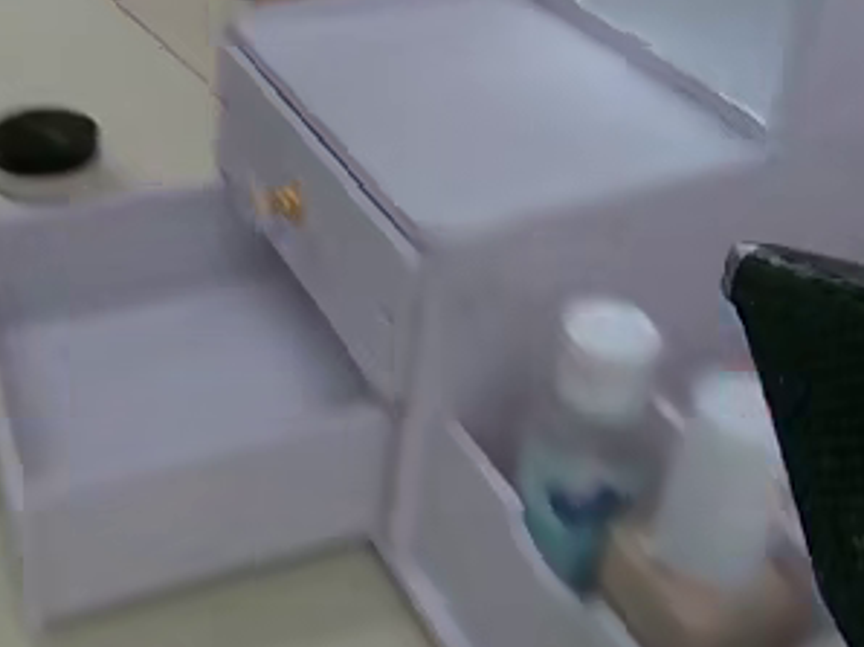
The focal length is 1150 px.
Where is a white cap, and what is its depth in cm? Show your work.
Pixel: (613, 343)
Opposite edges: (605, 421), (614, 300)
Size in pixels = √((614 − 605)² + (421 − 300)²) = 121 px
Physical size ≈ 2.8 cm
Distance = focal length × physical size ÷ size in pixels = 1150 × 2.8 ÷ 121 = 26.6 cm
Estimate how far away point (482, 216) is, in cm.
28.6
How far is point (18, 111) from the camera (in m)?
0.542
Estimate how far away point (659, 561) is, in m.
0.252
